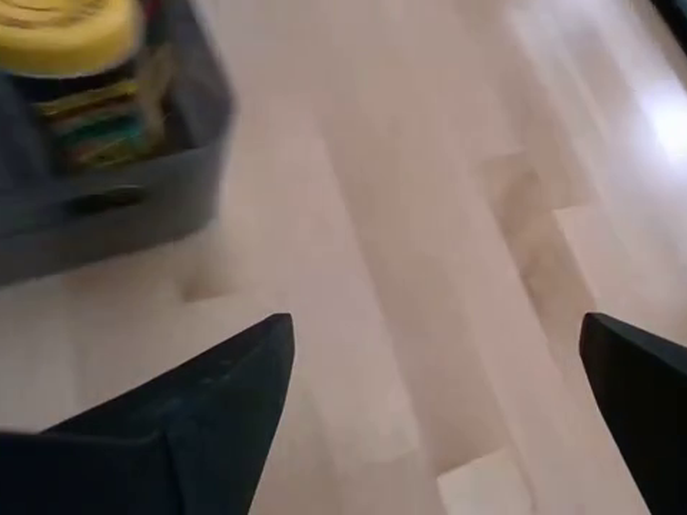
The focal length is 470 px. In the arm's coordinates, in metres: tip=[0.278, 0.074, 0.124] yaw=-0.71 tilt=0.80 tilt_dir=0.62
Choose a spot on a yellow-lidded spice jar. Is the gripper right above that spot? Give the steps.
Yellow-lidded spice jar: pixel (63, 43)
Spot straight below the gripper: (354, 399)
Error right in the picture ≈ -0.108 m
Error up in the picture ≈ 0.083 m
Picture right, in the arm's axes = (cos(yaw), sin(yaw)) = (cos(-0.71), sin(-0.71)) = (0.758, -0.652)
Picture up, in the arm's axes = (-sin(yaw), cos(yaw)) = (0.652, 0.758)
Move = error right * picture right + error up * picture up = -0.108 * (0.758, -0.652) + 0.083 * (0.652, 0.758) = (-0.028, 0.133) m
Goal = tip + move = (0.278, 0.074) + (-0.028, 0.133) = (0.250, 0.207) m
Length of the move = sqrt((-0.028)^2 + 0.133^2) = 0.136 m
Lined up (within 0.02 m)? 0.136 >= 0.02, so no
